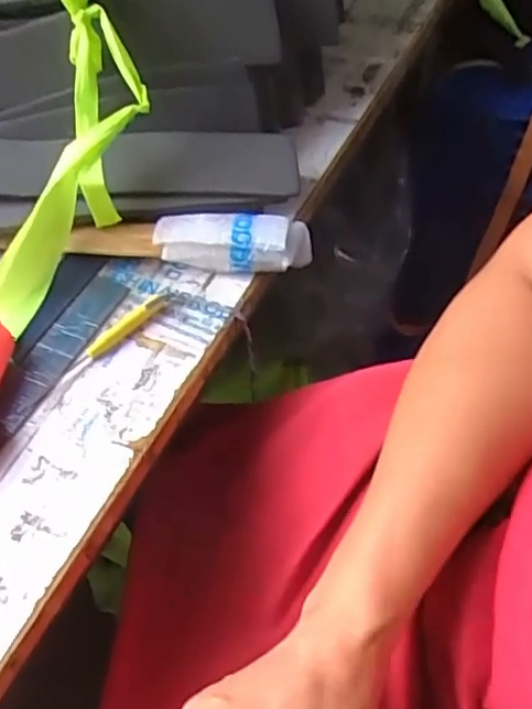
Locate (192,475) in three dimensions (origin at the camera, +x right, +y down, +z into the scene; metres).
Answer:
(-0.055, 0.091, 0.472)

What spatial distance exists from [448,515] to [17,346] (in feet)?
1.082

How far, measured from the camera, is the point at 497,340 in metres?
0.348

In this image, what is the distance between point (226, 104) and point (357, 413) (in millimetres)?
286

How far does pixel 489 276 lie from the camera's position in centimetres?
36.5

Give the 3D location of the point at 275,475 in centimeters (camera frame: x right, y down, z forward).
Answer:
(0.6, 8.7, 46.0)

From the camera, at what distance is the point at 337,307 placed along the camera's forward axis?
2.994 feet

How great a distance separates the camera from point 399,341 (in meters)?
0.985

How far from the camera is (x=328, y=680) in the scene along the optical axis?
0.874ft

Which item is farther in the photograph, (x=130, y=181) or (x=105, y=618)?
(x=105, y=618)

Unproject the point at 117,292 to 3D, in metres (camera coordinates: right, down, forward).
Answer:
(-0.120, -0.049, 0.517)

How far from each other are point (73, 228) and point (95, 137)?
7.2cm

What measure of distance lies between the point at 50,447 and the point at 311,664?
0.778 ft

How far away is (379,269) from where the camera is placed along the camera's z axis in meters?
0.881

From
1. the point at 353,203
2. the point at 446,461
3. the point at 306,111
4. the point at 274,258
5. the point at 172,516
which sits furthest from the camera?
the point at 353,203

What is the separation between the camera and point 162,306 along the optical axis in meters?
0.503

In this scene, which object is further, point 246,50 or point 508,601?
point 246,50

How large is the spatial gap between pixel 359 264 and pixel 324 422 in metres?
0.426

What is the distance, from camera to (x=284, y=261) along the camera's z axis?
0.506 meters

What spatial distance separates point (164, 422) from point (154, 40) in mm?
323

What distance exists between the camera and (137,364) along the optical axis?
1.542ft

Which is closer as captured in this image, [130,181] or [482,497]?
[482,497]

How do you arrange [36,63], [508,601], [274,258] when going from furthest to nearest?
[36,63], [274,258], [508,601]
